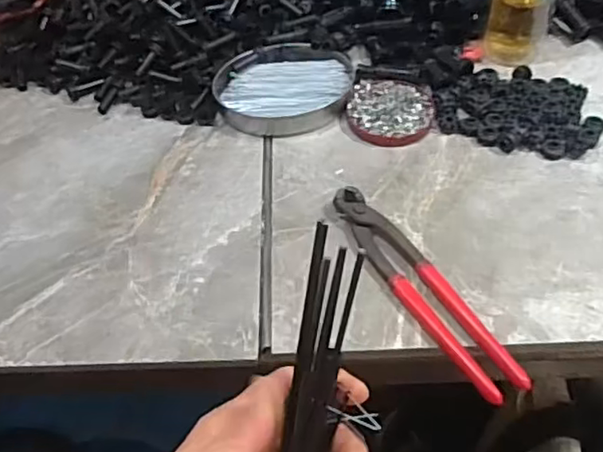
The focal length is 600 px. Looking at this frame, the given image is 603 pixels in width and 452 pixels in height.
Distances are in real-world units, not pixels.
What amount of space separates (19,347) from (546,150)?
0.46 meters

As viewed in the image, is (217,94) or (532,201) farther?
(217,94)

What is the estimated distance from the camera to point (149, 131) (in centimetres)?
58.2

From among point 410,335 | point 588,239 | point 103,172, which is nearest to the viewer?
point 410,335

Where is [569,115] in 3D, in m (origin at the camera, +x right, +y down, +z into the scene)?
(0.243, -0.100, 0.556)

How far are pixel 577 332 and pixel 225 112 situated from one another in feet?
1.18

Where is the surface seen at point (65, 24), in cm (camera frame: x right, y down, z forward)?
(-25.5, -21.8, 64.7)

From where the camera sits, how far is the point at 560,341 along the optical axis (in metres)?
0.43

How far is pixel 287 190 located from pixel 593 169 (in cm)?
26.4

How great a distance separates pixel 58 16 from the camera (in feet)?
2.18

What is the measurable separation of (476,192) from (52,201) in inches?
14.58

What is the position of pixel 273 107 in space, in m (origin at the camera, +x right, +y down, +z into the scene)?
(-0.027, -0.114, 0.580)

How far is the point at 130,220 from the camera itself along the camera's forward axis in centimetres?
51.2

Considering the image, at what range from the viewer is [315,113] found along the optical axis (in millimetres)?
577

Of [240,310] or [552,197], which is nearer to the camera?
[240,310]

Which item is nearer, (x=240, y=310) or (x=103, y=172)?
(x=240, y=310)

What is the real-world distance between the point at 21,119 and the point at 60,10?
0.15 meters

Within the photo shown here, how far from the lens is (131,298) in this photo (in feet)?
1.52

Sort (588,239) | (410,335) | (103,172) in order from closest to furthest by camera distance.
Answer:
(410,335) → (588,239) → (103,172)

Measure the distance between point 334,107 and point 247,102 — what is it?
0.09 m

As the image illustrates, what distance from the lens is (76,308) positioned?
0.46 meters

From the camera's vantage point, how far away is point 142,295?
46.5 centimetres

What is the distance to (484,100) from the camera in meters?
0.57
